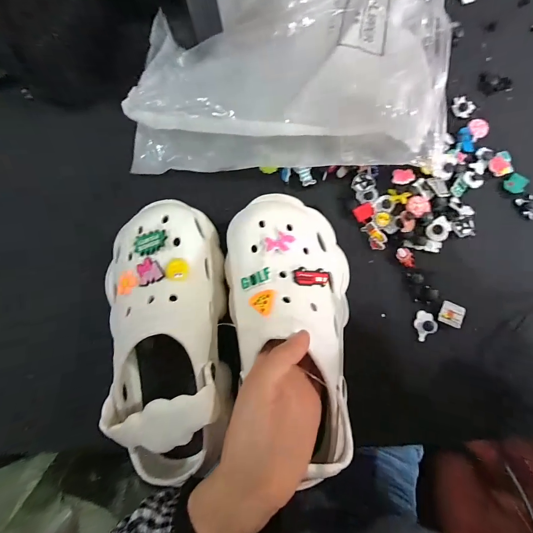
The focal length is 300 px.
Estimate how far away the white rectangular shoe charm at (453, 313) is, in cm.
33.2
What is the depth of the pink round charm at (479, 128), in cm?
37.0
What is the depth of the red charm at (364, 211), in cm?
35.5
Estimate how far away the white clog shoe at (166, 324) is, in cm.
28.5
